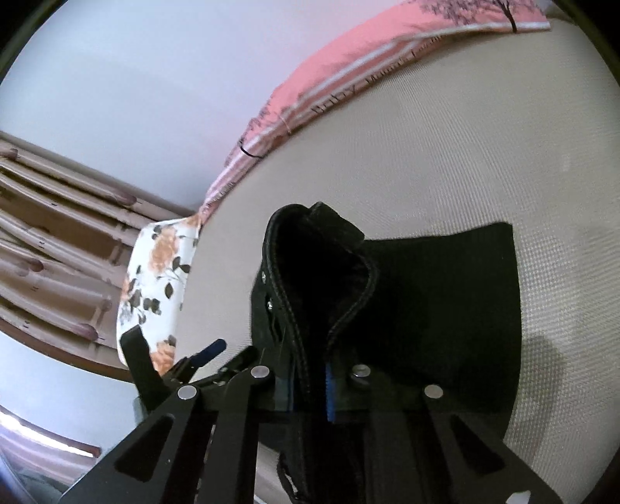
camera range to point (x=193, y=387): 7.1 centimeters
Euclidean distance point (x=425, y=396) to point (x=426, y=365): 9.5 centimeters
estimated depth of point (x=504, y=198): 13.5 centimeters
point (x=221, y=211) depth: 63.1 centimeters
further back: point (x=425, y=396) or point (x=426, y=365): point (x=426, y=365)
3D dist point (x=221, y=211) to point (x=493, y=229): 63.6 centimeters
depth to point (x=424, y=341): 15.1 centimeters
